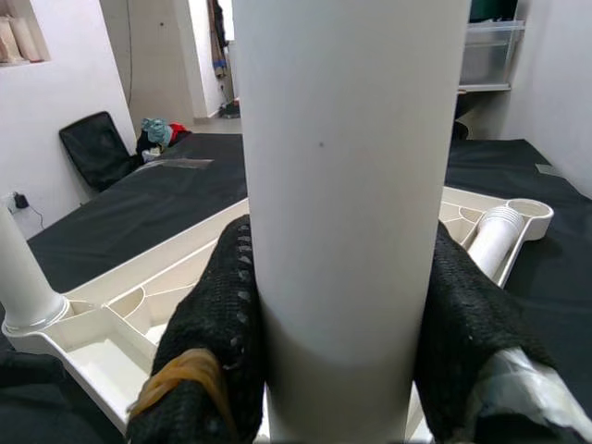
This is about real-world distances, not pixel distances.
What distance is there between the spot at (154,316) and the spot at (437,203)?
356 millimeters
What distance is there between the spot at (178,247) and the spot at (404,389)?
410 millimeters
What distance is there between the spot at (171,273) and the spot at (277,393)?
360 millimeters
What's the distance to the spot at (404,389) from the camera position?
71 millimeters
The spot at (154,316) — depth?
362 millimeters
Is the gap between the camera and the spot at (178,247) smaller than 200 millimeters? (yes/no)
no
